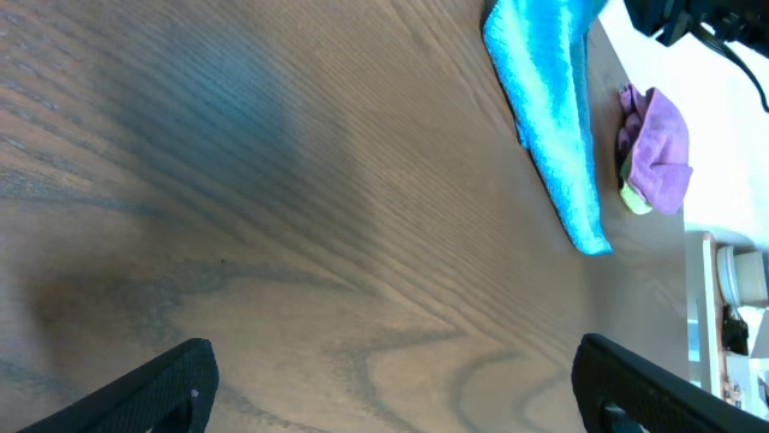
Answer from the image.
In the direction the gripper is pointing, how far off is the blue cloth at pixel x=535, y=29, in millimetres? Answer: 306 mm.
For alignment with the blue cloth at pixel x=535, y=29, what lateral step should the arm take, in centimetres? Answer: 12.9 cm right.
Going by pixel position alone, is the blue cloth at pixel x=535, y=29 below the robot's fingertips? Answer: No.
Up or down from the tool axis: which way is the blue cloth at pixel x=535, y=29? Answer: Up.
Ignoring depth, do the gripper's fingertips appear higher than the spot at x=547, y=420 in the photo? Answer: Yes.
